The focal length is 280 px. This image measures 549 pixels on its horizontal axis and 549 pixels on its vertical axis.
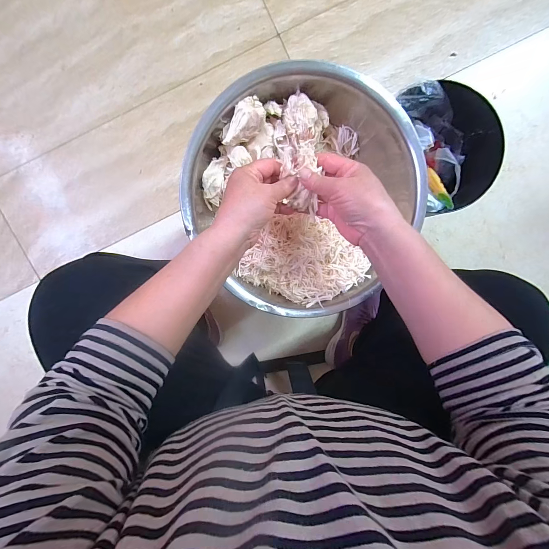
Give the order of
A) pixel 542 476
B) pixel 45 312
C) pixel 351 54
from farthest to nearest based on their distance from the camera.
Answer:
pixel 351 54
pixel 45 312
pixel 542 476

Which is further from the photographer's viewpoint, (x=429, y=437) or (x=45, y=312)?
(x=45, y=312)

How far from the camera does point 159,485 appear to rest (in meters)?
0.197

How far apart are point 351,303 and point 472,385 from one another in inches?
6.87

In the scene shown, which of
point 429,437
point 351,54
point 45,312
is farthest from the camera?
point 351,54

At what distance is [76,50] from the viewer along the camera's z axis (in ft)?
2.227

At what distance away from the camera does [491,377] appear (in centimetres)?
25.6

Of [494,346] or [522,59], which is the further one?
[522,59]

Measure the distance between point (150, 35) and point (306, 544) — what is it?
0.947 meters

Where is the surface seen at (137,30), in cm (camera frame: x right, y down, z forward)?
(-32.6, -58.5, 67.8)

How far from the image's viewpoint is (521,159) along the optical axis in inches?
27.60

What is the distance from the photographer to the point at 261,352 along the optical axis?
28.79 inches

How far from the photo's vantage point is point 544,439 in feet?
0.715

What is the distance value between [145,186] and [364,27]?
655 millimetres

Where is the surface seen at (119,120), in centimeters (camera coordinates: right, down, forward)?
(-37.9, -37.7, 69.3)

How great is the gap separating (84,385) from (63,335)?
0.424 feet

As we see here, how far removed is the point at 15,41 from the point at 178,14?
395mm

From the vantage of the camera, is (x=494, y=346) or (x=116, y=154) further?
(x=116, y=154)

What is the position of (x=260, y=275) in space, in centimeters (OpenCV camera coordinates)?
(-2.2, 0.1, 43.7)

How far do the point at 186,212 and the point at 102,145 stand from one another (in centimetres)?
49.0

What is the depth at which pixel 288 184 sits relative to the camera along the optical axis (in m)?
0.333

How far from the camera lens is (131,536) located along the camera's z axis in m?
0.162

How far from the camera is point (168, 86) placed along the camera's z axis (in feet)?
2.269
